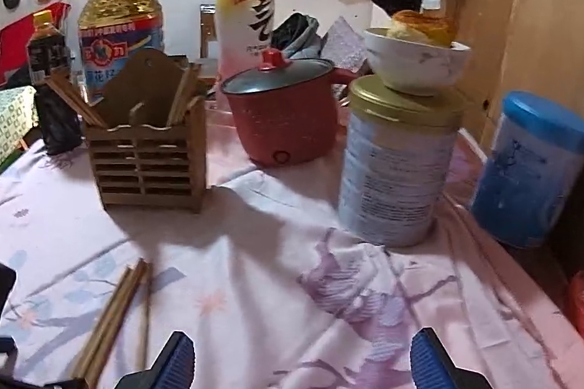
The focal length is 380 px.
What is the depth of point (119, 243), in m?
0.42
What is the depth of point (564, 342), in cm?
31.3
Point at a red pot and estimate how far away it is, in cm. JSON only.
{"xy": [283, 105], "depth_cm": 48.4}
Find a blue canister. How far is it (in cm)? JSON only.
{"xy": [542, 144], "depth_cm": 36.1}
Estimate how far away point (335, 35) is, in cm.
121.6
